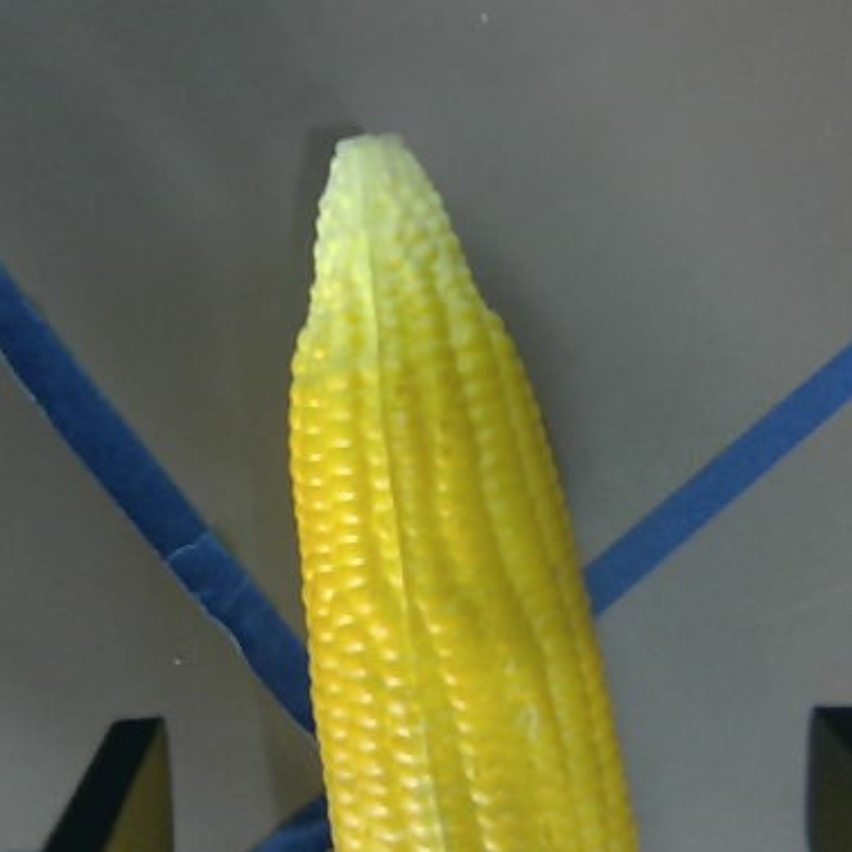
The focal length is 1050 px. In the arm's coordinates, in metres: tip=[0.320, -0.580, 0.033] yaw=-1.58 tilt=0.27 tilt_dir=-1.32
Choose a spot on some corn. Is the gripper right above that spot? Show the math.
Corn: at (462, 697)
Where the gripper would land: (480, 737)
Gap right in the picture ≈ -0.003 m
Gap up in the picture ≈ 0.007 m
Picture right, in the arm's axes = (cos(yaw), sin(yaw)) = (cos(-1.58), sin(-1.58)) = (-0.009, -1.000)
Picture up, in the arm's axes = (-sin(yaw), cos(yaw)) = (1.000, -0.009)
Move = gap right × picture right + gap up × picture up = -0.003 × (-0.009, -1.000) + 0.007 × (1.000, -0.009) = (0.007, 0.003) m
Goal = tip + move = (0.320, -0.580) + (0.007, 0.003) = (0.327, -0.577) m
Length of the move = √(0.007² + 0.003²) = 0.008 m
Lined up (within 0.02 m)? 0.008 < 0.02, so yes
